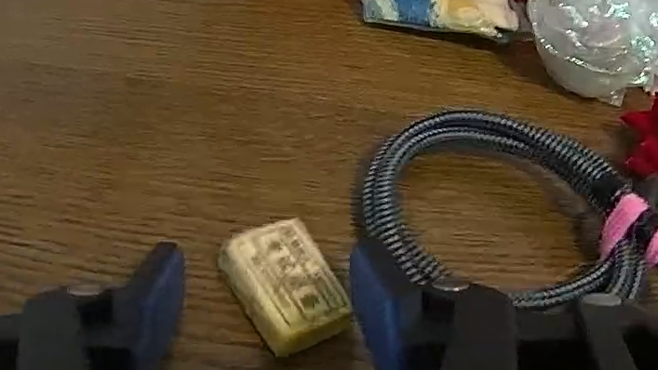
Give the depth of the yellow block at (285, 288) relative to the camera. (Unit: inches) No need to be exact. 6 inches.
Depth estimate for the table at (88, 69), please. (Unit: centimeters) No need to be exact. 24 centimeters.
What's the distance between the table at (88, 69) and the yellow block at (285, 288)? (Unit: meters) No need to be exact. 0.11 meters.
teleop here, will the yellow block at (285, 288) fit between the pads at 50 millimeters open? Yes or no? Yes.
